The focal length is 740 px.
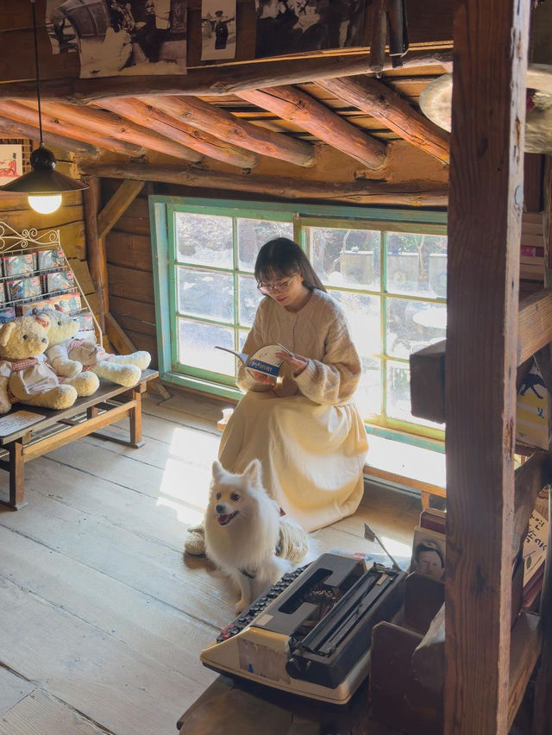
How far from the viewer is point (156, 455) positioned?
438 cm

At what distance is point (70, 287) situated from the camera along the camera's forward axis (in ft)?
15.4

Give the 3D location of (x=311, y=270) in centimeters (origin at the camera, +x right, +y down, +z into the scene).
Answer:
(17, -47, 354)

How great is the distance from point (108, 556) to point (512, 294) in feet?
8.94

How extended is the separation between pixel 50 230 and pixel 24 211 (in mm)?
220

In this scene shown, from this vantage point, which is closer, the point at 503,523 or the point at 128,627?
the point at 503,523

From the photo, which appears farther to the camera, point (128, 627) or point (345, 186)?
point (345, 186)

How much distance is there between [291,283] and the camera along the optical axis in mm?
3391

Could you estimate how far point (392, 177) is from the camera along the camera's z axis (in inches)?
146

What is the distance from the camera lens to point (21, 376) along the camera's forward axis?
4.01 meters

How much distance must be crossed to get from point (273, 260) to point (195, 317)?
174cm

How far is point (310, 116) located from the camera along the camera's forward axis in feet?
9.87

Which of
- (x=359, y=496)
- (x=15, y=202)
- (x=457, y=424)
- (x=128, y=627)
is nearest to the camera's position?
(x=457, y=424)

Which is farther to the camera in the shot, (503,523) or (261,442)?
(261,442)

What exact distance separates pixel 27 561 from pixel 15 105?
2.24 metres

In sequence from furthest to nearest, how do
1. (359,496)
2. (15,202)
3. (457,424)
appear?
(15,202)
(359,496)
(457,424)

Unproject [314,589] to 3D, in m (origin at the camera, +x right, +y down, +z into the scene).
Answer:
(0.09, 0.52, 1.73)

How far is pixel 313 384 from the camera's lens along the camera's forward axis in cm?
336

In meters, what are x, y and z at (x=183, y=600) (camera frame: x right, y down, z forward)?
(-0.39, 0.98, 3.08)

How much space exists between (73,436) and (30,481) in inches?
13.6

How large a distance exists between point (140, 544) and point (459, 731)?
7.91 feet

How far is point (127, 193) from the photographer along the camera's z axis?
495 cm

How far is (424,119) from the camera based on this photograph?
2.95m
